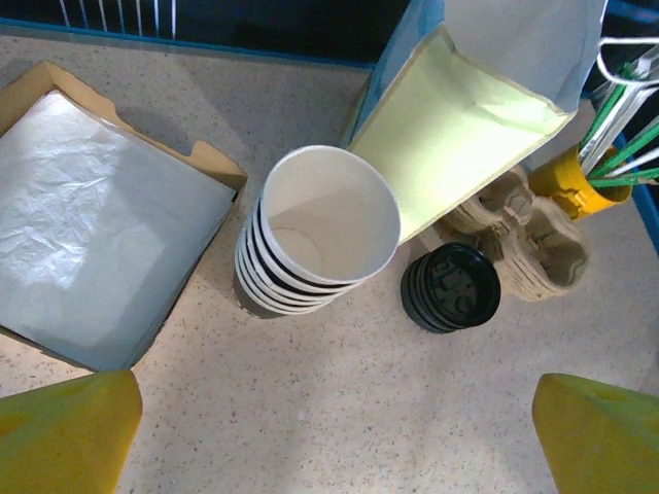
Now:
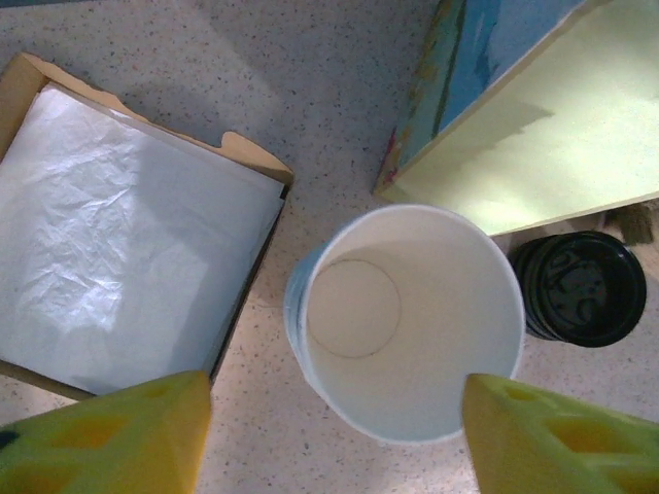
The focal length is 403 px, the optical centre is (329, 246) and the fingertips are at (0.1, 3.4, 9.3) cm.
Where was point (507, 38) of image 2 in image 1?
[389, 73]
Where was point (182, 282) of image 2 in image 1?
[140, 256]
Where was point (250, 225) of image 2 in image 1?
[204, 219]
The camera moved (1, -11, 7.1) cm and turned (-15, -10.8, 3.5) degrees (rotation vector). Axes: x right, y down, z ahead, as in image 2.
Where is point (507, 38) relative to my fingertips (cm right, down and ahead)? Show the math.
Same point in image 1: (389, 73)
Lens distortion: small
Without the rotation = (389, 73) rotated by (15, 10.8, -3.5) degrees = (471, -93)
Shift in y = -93 − 38 = -131 px
Pixels from centre = -93 − 246 = -339 px
Depth = (focal length × move down − pixels from centre × move ahead) / shift = (403 × (-11) − (-339) × 7.1) / (-131) = (-4433 − (-2406.9)) / (-131) = -2026.1 / (-131) = 15.5 cm
Right of the camera ≈ 6.9 cm
Down from the camera ≈ -8.2 cm
Offset = (right, down, depth) − fingertips = (6.9, -8.2, 15.5) − (0.1, 3.4, 9.3) = (6.8, -11.6, 6.2) cm
Between the fingers? no
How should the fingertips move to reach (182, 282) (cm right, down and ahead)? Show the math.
Same point in image 1: (140, 256)
Lens distortion: small
Without the rotation = (140, 256) rotated by (15, 10.8, -3.5) degrees = (221, 160)
Shift in y = 160 − 282 = -122 px
Pixels from centre = 160 − 246 = -86 px
Depth = (focal length × move down − pixels from centre × move ahead) / shift = (403 × (-11) − (-86) × 7.1) / (-122) = (-4433 − (-610.6)) / (-122) = -3822.4 / (-122) = 31.3 cm
Right of the camera = (x − centre x) × depth / focal length = (182 − 329) × 31.3 / 403 = -11.4 cm
Down from the camera = (y − centre y) × depth / focal length = (282 − 246) × 31.3 / 403 = 2.8 cm
Offset = (right, down, depth) − fingertips = (-11.4, 2.8, 31.3) − (0.1, 3.4, 9.3) = (-11.5, -0.6, 22.0) cm
Between the fingers? no
